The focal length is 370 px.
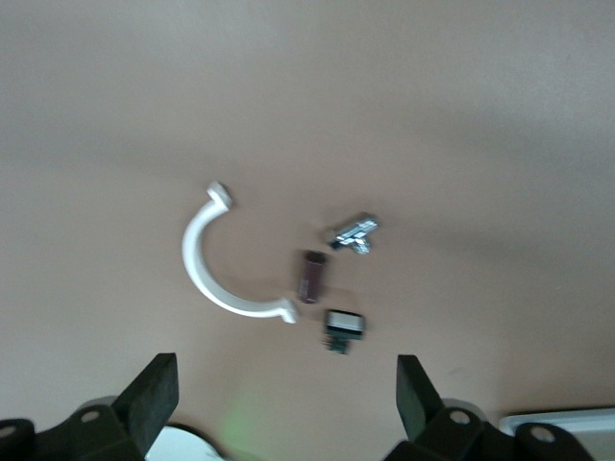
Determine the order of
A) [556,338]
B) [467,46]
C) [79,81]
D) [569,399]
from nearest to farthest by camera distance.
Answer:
[467,46], [79,81], [556,338], [569,399]

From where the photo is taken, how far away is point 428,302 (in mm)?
480

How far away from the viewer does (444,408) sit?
0.11 metres

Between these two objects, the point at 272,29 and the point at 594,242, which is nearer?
the point at 272,29

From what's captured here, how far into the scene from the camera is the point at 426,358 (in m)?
0.52

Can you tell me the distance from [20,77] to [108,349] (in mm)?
385

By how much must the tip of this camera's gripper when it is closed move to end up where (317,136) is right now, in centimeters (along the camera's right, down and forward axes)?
(1.8, -16.8, 24.0)

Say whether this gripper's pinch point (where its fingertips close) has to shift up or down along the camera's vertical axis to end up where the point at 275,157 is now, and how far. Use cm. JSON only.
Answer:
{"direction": "up", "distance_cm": 14.9}

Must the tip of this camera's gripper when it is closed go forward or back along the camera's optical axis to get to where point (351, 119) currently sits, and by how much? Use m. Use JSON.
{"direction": "forward", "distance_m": 0.229}

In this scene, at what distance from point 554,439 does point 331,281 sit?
390 millimetres

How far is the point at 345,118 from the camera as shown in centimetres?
39.3

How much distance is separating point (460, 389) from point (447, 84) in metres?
0.42

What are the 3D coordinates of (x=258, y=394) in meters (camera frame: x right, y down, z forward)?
(-0.082, 0.250, 0.580)

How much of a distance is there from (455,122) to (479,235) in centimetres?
13.7

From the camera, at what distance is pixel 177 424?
629 millimetres

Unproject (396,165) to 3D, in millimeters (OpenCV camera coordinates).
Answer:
(94, -76, 410)

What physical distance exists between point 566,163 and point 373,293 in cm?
25.9

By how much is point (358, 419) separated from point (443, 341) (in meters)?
0.20

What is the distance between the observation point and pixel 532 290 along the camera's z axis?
0.46m

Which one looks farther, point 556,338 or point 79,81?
point 556,338

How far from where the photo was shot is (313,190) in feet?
1.41

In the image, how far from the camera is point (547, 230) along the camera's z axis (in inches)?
16.72

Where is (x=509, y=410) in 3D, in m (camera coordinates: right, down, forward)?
(0.295, 0.261, 0.547)

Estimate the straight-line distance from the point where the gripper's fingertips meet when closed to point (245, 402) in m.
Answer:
0.48

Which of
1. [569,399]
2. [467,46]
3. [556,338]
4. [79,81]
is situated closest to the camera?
[467,46]

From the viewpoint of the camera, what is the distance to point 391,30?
1.164 feet

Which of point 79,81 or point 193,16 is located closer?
point 193,16
